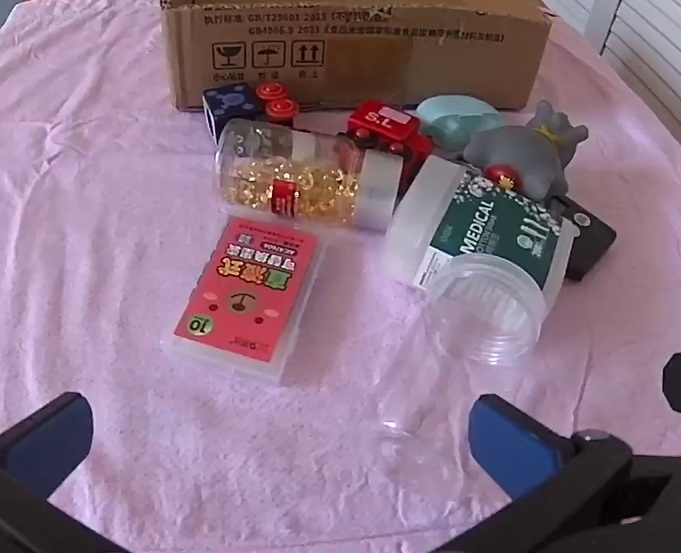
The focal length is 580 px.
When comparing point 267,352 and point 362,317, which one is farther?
point 362,317

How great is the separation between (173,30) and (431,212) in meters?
0.186

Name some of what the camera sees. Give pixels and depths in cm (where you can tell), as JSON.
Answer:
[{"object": "open cardboard box", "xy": [355, 52], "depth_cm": 34.2}, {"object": "pink cloth", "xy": [56, 222], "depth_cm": 28.8}, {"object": "red toy train", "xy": [386, 129], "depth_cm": 32.1}, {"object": "pink card pack", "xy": [246, 296], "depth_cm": 26.0}, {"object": "green-labelled MEDICAL tub", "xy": [490, 230], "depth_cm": 25.8}, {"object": "clear jar", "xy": [483, 315]}]

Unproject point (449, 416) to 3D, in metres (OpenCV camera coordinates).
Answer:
(0.048, 0.060, 0.242)

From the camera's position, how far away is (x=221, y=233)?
29.6cm

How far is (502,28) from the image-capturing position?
339mm

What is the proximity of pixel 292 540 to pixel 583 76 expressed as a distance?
0.439 metres

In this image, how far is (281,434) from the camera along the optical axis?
23.0 cm

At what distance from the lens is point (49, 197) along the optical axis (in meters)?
0.301

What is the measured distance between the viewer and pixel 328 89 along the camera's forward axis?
36.0 cm

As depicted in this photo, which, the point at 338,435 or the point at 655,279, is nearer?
the point at 338,435

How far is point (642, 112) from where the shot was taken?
424mm

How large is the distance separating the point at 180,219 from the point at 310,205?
7.2cm

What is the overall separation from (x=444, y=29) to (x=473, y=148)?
97 millimetres

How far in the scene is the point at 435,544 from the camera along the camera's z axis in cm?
20.5

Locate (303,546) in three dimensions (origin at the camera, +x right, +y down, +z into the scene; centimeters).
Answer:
(-1.2, 10.1, 20.0)

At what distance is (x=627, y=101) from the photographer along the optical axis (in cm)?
43.1

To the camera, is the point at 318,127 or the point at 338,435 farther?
the point at 318,127
